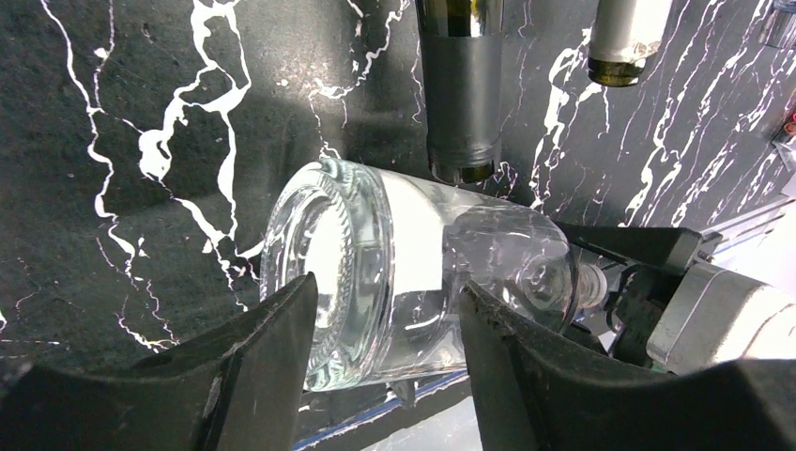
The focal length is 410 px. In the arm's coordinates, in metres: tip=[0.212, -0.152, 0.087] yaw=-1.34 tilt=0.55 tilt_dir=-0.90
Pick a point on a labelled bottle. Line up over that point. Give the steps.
Labelled bottle: pixel (393, 235)
Where the gripper would land: (384, 277)
Error right in the picture ≈ 0.003 m
Error up in the picture ≈ 0.020 m
Picture right, in the arm's axes = (cos(yaw), sin(yaw)) = (cos(-1.34), sin(-1.34)) = (0.229, -0.973)
Picture up, in the arm's axes = (-sin(yaw), cos(yaw)) = (0.973, 0.229)
Move = error right × picture right + error up × picture up = 0.003 × (0.229, -0.973) + 0.020 × (0.973, 0.229) = (0.020, 0.002) m
Target = tip + move = (0.212, -0.152) + (0.020, 0.002) = (0.232, -0.150) m
Distance to move = √(0.020² + 0.002²) = 0.02010 m
Lined up to begin with (within 0.02 m)? 0.02010 ≥ 0.02, so no
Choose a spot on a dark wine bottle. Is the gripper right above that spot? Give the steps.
Dark wine bottle: pixel (460, 23)
Where the gripper would land: (384, 277)
Error right in the picture ≈ 0.036 m
Error up in the picture ≈ 0.079 m
Picture right, in the arm's axes = (cos(yaw), sin(yaw)) = (cos(-1.34), sin(-1.34)) = (0.229, -0.973)
Picture up, in the arm's axes = (-sin(yaw), cos(yaw)) = (0.973, 0.229)
Move = error right × picture right + error up × picture up = 0.036 × (0.229, -0.973) + 0.079 × (0.973, 0.229) = (0.085, -0.017) m
Target = tip + move = (0.212, -0.152) + (0.085, -0.017) = (0.297, -0.169) m
Distance to move = √(0.085² + (-0.017)²) = 0.087 m
Lined up (within 0.02 m)? 0.087 ≥ 0.02, so no
